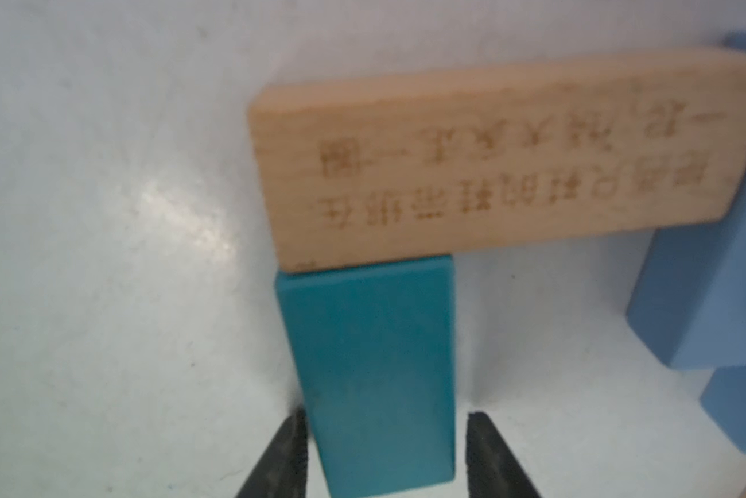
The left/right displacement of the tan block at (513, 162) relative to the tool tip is 0.02 metres to the right.
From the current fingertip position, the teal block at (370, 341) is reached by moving 0.00 metres to the left, 0.04 metres up and 0.01 metres back.
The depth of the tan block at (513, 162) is 0.06 metres.
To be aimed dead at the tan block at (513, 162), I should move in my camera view up.
